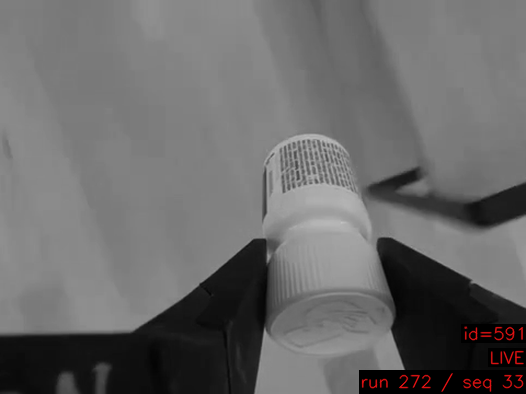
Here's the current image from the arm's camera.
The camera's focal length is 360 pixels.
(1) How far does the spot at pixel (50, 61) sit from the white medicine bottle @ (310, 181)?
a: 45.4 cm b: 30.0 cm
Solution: b
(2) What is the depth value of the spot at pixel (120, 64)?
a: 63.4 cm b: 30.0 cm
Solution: b
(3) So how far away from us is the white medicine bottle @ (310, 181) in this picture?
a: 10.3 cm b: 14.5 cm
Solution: a
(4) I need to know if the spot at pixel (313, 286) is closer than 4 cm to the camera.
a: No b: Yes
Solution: a
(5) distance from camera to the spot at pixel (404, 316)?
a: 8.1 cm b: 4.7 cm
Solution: a
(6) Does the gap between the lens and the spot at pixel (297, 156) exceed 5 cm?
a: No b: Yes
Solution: b
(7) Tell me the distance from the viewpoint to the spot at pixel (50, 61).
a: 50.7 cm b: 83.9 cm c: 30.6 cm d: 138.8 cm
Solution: c
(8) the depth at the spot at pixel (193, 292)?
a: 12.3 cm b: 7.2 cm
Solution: b
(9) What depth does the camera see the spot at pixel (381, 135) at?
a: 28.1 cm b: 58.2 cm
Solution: a
